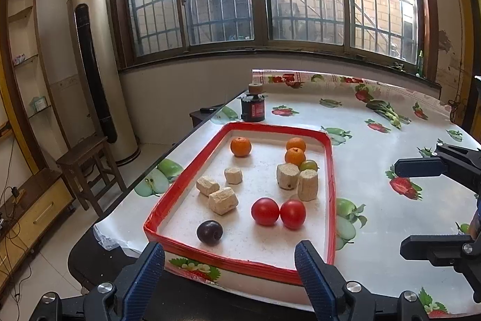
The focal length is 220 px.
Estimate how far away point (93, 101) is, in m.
1.505
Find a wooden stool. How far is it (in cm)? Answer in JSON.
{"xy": [82, 151], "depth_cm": 123.6}
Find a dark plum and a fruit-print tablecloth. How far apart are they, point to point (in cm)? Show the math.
Dark plum: at (210, 232), depth: about 22.5 cm
Fruit-print tablecloth: at (379, 153), depth: about 36.0 cm
Gap in the image plane: about 35.1 cm
Depth gap = 36.0 - 22.5 = 13.5 cm
Distance = sqrt(gap in the image plane^2 + depth gap^2) = sqrt(35.1^2 + 13.5^2) = 37.6 cm
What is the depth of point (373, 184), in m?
0.293
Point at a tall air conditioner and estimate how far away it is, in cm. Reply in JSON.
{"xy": [100, 73], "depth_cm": 138.5}
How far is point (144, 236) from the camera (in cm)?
24.7
